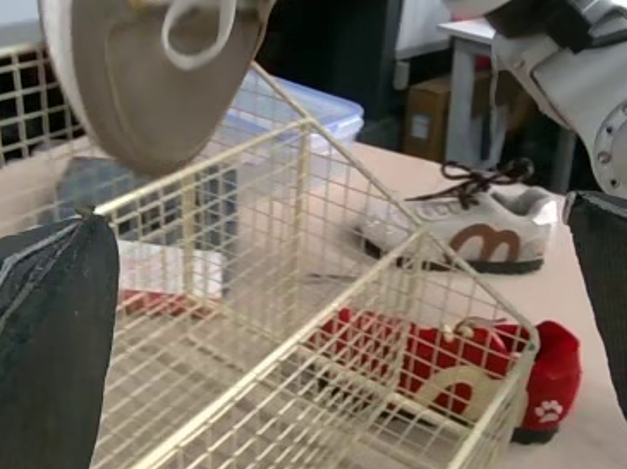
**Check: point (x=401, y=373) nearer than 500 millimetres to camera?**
Yes.

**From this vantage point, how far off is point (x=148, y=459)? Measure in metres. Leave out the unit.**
0.171

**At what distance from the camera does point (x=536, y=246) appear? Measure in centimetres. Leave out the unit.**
56.5

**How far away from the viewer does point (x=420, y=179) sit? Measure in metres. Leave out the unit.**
0.726

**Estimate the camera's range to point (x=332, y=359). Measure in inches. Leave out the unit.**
16.2

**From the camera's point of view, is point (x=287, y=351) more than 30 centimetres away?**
No.

